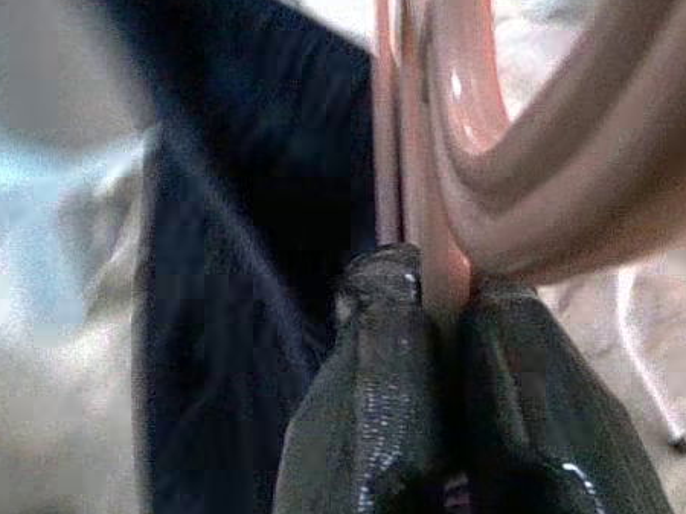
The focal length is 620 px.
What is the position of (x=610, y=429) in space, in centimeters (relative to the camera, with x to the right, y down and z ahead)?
(2.7, 1.8, 6.2)

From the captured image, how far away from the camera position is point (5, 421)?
0.88 m

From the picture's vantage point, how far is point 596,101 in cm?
5.5

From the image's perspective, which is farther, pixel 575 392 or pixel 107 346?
pixel 107 346

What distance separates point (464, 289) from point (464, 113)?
0.070 ft

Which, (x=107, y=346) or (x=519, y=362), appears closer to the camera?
(x=519, y=362)

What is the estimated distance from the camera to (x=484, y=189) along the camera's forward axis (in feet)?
0.22

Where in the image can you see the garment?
(240,267)

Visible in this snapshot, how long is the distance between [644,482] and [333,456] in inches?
1.20

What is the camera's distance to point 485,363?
6.8cm

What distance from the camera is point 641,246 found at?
0.206ft

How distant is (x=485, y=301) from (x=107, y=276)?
1007 mm

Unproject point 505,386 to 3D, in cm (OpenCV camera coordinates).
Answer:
(1.7, 1.4, 6.5)

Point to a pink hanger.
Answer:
[438, 84]

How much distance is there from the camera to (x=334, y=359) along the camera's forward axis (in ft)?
0.22

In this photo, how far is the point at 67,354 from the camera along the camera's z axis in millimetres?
927

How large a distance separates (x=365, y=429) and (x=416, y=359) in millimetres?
10

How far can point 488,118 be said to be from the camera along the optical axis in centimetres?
6.8
